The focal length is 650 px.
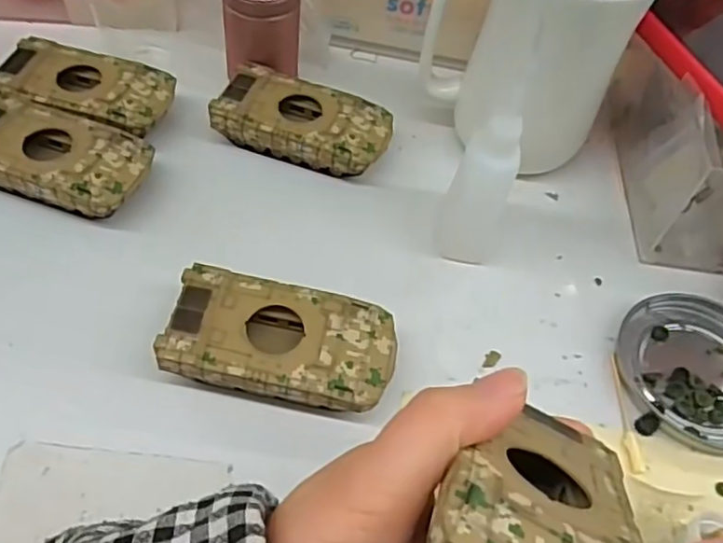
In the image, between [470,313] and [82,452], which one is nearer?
[82,452]

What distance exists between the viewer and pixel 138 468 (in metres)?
0.259

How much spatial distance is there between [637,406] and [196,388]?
19.8cm

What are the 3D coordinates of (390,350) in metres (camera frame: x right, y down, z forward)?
(0.013, 0.034, 0.282)

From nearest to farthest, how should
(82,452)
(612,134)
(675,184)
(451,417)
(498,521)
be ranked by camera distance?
1. (498,521)
2. (451,417)
3. (82,452)
4. (675,184)
5. (612,134)

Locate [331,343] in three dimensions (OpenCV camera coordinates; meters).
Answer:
(-0.013, 0.031, 0.275)

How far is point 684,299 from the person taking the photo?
0.334 m

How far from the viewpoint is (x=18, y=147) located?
0.321 metres

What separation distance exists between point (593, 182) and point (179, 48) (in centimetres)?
27.1

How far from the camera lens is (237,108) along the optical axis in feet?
1.164

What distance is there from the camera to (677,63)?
0.328m

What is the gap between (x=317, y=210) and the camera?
0.355 meters

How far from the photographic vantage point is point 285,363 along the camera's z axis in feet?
0.878

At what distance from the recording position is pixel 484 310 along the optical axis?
1.063ft

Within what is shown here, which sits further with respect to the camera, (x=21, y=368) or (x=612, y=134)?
(x=612, y=134)

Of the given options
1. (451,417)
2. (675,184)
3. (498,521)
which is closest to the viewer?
(498,521)

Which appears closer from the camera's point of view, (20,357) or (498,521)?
(498,521)

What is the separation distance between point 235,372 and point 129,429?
53 mm

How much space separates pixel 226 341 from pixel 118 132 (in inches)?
5.56

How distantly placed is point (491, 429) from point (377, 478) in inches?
1.30

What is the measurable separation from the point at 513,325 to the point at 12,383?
0.231 meters

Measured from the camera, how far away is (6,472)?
0.821 feet

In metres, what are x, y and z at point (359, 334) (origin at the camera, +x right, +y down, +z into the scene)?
(-0.001, 0.027, 0.282)
